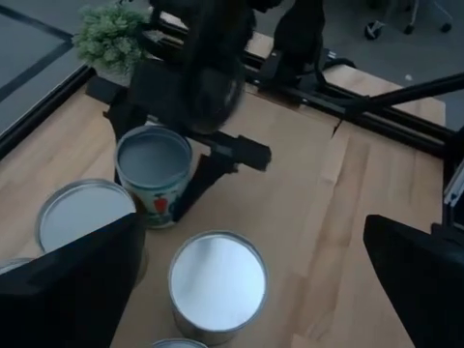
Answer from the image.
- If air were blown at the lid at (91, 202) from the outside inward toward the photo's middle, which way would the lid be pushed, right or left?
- right
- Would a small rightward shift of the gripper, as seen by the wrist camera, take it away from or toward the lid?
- away from
